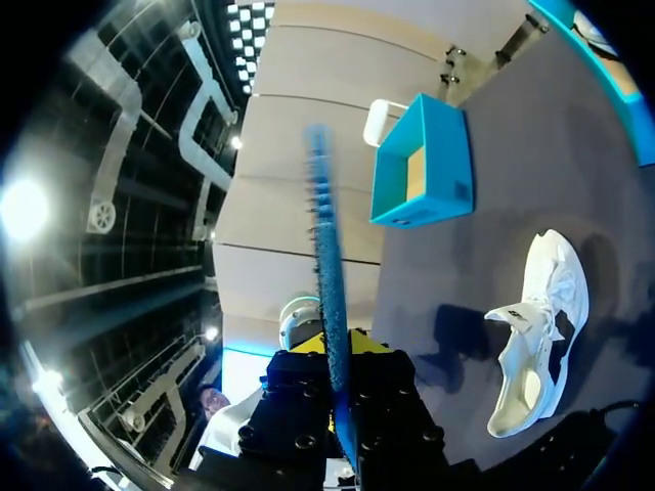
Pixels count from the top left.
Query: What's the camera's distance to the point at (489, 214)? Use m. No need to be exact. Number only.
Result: 0.37
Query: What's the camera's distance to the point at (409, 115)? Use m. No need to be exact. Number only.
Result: 0.50
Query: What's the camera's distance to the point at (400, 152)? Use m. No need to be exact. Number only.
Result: 0.74
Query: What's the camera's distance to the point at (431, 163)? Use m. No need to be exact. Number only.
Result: 0.40
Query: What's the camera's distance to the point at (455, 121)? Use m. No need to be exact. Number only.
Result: 0.43
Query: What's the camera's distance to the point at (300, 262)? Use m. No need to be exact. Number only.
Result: 1.69
